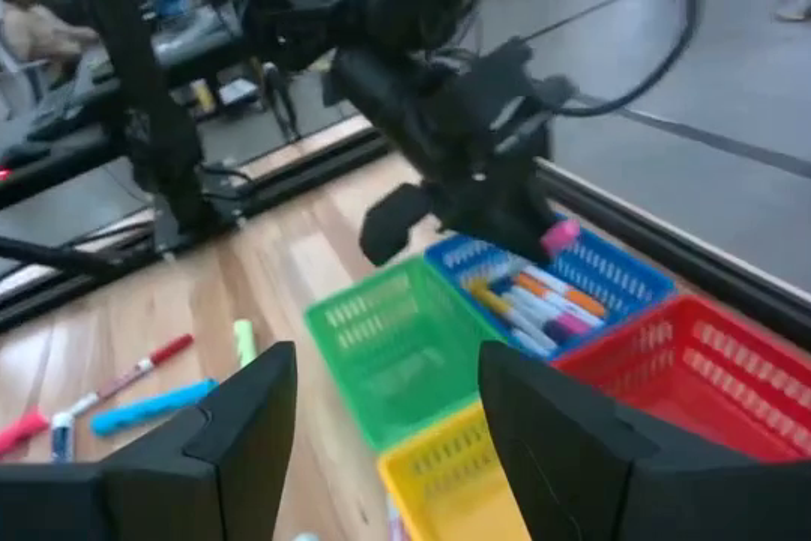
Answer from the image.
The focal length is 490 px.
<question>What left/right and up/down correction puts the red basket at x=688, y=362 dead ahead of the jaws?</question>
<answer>220 millimeters right, then 113 millimeters down</answer>
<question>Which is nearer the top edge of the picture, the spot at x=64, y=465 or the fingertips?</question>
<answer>the fingertips</answer>
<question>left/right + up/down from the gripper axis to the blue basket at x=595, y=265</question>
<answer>185 millimeters right, then 70 millimeters down</answer>
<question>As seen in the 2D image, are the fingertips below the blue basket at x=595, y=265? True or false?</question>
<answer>true</answer>
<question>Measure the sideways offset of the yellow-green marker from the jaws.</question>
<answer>106 millimeters left</answer>
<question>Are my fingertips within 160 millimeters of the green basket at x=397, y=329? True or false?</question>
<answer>false</answer>
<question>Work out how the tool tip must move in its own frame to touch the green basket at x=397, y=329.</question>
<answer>38 millimeters right, then 143 millimeters down, then 293 millimeters forward</answer>
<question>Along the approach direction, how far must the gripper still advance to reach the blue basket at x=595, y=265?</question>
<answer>259 millimeters</answer>
